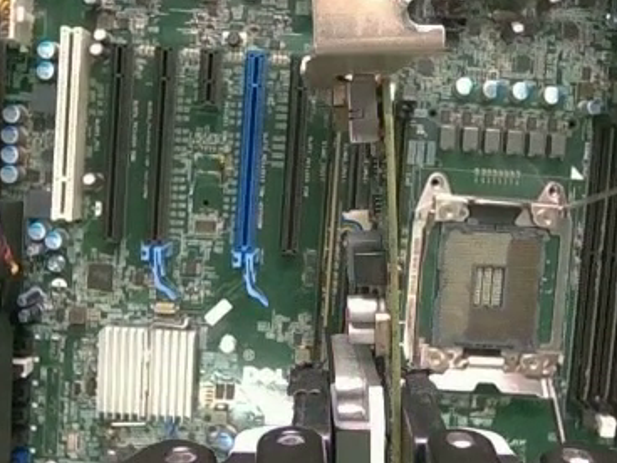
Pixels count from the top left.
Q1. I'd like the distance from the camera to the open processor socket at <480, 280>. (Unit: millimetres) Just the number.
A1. 310

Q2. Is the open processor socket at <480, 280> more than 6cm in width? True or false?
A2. True

